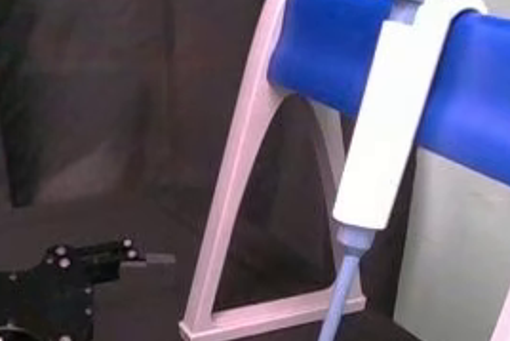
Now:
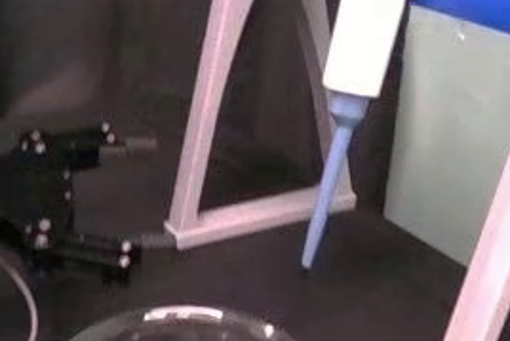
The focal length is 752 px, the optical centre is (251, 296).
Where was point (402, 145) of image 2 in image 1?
[415, 238]
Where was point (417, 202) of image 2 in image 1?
[429, 294]
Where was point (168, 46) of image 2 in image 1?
[191, 141]
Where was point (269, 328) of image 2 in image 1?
out of view
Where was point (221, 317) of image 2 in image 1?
out of view
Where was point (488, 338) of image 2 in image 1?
out of view
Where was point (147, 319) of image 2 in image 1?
out of view
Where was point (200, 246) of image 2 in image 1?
out of view
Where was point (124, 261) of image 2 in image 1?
out of view
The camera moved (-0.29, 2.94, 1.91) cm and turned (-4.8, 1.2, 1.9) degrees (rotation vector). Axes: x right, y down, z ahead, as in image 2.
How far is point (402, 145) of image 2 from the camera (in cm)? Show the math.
Match in image 1: (415, 238)
Lens distortion: small
With the camera's turn undone = (415, 238) rotated by (4.8, -1.2, -1.9) degrees = (397, 169)
Disparity in y = 169 - 145 = 24 px
Pixels from centre = 169 - 296 = -127 px
Depth = (focal length · move down - pixels from centre · move ahead) / disparity = (752 · 2.94 - (-127) · 1.91) / 24 = (2210.88 - (-242.57)) / 24 = 2453.45 / 24 = 102.2 cm
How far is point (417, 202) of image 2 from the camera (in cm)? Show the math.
Match in image 1: (429, 294)
Lens distortion: small
With the camera's turn undone = (429, 294) rotated by (4.8, -1.2, -1.9) degrees = (412, 225)
Disparity in y = 225 - 202 = 23 px
Pixels from centre = 225 - 296 = -71 px
Depth = (focal length · move down - pixels from centre · move ahead) / disparity = (752 · 2.94 - (-71) · 1.91) / 23 = (2210.88 - (-135.61)) / 23 = 2346.49 / 23 = 102.0 cm
